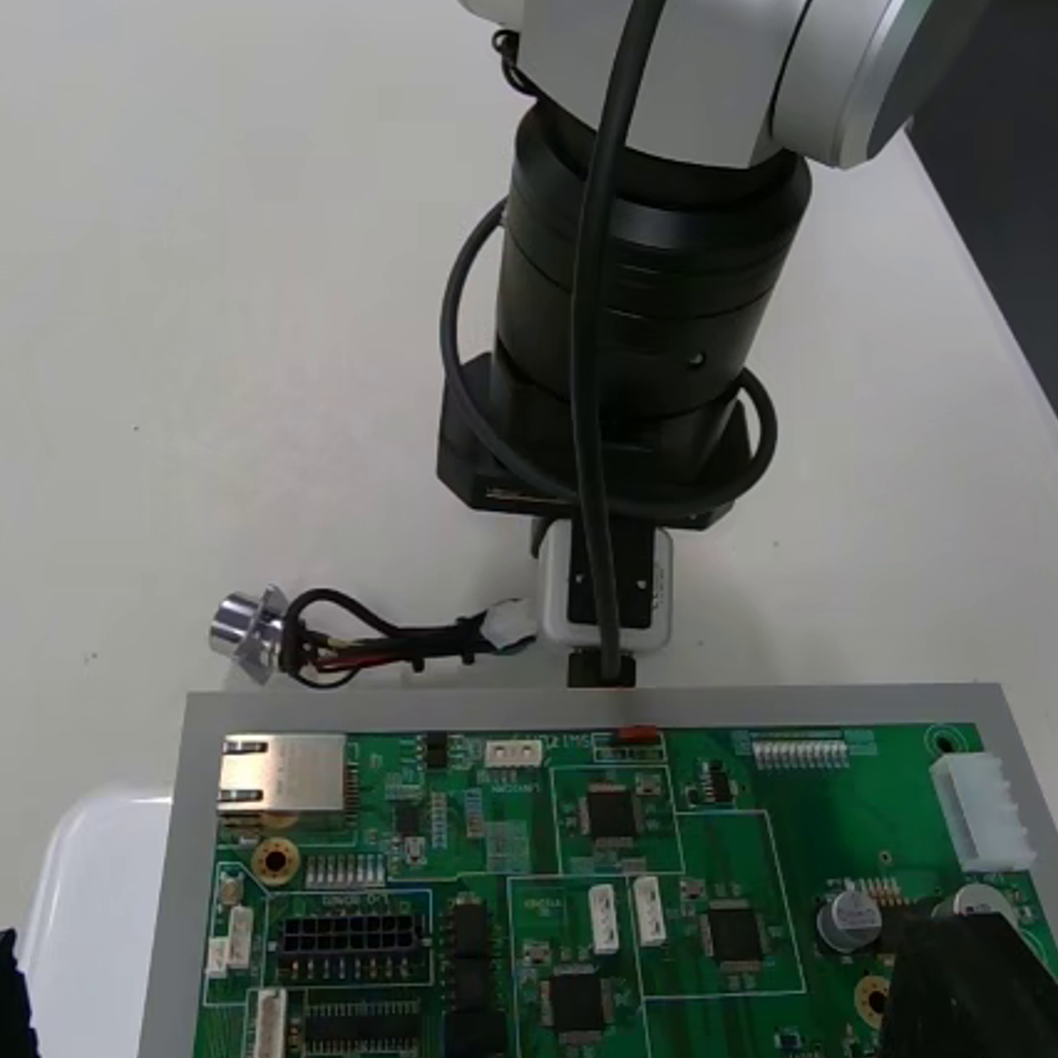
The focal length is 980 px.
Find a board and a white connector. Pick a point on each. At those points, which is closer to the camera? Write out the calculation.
Board: at (495, 1024), depth: about 18.0 cm
White connector: at (979, 808), depth: about 20.6 cm
Compare the depths: 18.0 < 20.6
Answer: board
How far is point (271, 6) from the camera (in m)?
0.69
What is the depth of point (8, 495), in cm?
43.2
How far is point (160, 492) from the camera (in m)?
0.44
